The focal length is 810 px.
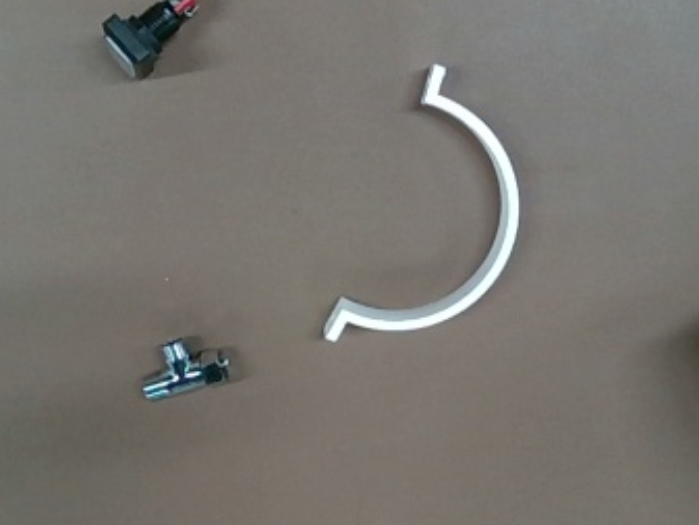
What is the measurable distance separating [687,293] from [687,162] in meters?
0.09

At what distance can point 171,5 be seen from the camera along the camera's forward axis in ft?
1.61

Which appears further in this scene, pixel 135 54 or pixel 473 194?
pixel 473 194

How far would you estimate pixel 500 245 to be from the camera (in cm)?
54.0

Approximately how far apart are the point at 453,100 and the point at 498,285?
5.07 inches

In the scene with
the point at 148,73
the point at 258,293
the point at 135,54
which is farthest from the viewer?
the point at 258,293

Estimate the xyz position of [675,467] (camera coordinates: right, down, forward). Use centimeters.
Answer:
(23.0, 14.5, 58.4)

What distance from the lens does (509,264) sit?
1.819 feet

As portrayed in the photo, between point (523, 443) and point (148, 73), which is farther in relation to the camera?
point (523, 443)

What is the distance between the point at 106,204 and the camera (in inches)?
21.15

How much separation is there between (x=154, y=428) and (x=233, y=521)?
0.293 feet

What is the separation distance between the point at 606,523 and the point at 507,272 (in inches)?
7.84

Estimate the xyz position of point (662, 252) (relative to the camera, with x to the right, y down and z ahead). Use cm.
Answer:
(21.2, -0.7, 55.7)

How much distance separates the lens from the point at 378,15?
523 mm

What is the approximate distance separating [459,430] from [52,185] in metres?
0.33

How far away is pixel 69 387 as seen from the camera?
0.56 meters

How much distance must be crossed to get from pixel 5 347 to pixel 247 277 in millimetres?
179

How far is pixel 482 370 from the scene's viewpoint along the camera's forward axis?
56.7 cm

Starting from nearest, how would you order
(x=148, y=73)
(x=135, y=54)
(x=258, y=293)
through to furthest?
(x=135, y=54), (x=148, y=73), (x=258, y=293)

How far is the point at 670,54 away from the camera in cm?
53.5

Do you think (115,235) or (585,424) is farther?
(585,424)

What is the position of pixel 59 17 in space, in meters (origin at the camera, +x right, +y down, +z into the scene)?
(-0.192, -0.162, 0.515)

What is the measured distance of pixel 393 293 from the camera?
555 millimetres
